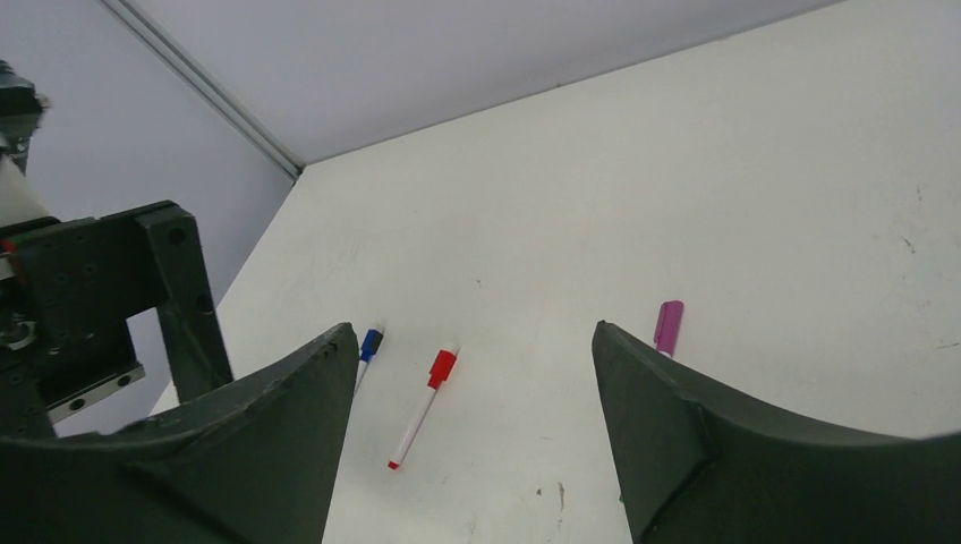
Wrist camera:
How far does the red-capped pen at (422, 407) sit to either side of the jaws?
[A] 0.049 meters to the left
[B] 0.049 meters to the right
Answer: [A]
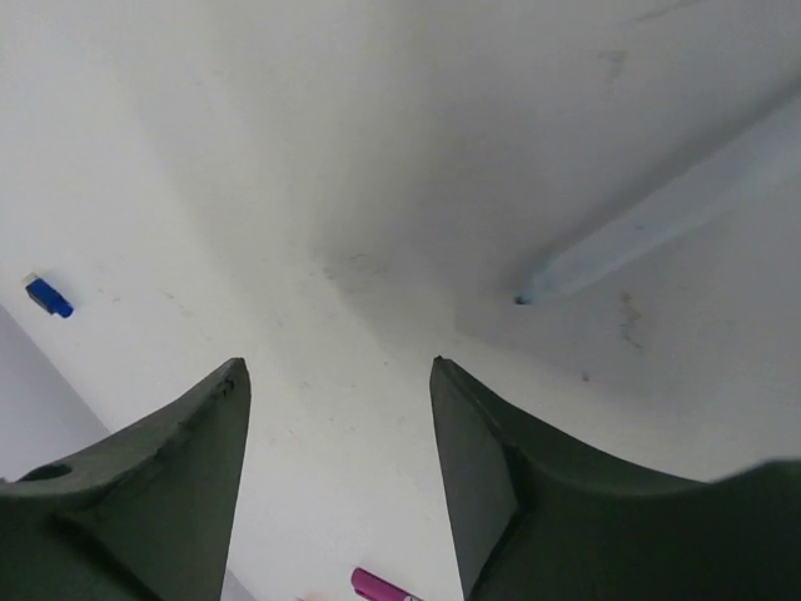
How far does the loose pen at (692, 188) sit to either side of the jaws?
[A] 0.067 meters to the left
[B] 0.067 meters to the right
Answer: [B]
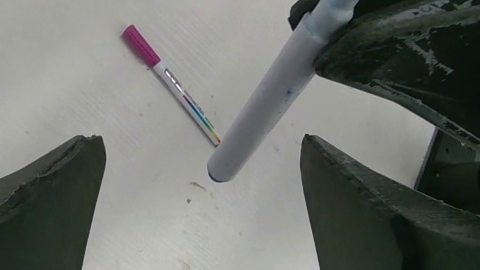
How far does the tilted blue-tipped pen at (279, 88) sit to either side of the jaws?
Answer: 0.017 meters to the right.
